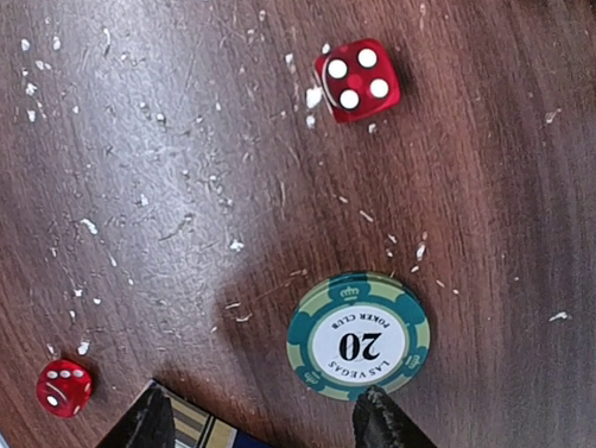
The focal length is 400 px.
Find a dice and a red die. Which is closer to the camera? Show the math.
Dice: pixel (357, 76), depth ≈ 8.1 cm
Red die: pixel (64, 384), depth ≈ 11.8 cm
Compare the depths: 8.1 < 11.8
Closer to the camera: dice
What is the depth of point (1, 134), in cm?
11.6
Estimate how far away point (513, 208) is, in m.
0.094
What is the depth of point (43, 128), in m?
0.112
